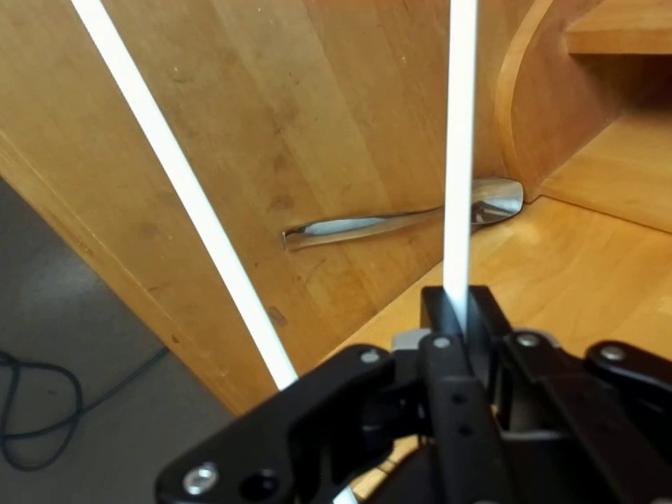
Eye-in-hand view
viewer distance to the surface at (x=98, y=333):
1086 mm
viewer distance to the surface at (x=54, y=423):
1105 mm
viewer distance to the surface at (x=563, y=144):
426 mm
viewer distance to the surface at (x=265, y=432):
95 mm
